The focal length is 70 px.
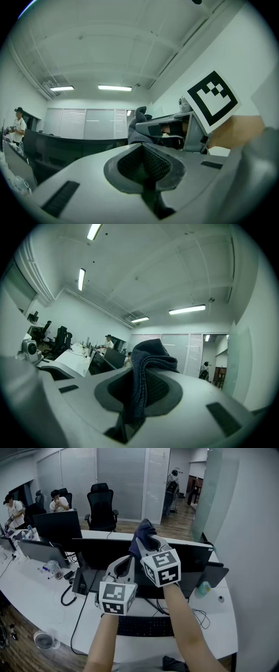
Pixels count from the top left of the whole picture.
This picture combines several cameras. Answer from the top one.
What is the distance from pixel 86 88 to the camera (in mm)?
2576

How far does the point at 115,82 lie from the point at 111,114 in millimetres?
1557

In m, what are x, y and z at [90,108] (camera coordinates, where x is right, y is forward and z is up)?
(-2.018, 2.389, 0.125)

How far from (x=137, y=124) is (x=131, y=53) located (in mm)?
2539

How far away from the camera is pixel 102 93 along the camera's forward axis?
2.773 m

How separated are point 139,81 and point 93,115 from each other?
8.666ft

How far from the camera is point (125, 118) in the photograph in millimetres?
2707

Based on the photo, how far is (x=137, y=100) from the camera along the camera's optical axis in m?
3.208

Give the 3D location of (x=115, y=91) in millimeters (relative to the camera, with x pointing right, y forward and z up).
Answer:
(-1125, 3021, 962)

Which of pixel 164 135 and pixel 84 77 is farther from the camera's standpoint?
pixel 84 77

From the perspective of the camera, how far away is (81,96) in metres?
2.423

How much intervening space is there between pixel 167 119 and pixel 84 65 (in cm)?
317.9

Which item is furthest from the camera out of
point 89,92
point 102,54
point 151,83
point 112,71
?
point 151,83

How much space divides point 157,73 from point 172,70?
80.2 cm

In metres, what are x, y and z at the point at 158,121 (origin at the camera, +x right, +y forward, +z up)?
(0.034, 0.117, -0.018)

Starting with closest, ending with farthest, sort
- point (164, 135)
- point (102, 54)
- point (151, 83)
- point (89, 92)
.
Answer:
1. point (164, 135)
2. point (102, 54)
3. point (89, 92)
4. point (151, 83)

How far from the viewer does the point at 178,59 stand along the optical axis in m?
1.713

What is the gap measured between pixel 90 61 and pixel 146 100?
293.0 cm

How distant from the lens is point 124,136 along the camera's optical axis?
243.4 cm

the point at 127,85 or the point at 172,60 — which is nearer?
the point at 172,60

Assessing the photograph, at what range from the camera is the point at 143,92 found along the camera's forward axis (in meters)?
3.498

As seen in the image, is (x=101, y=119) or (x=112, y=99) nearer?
(x=101, y=119)

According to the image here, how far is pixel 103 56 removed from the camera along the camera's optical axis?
1.671 meters
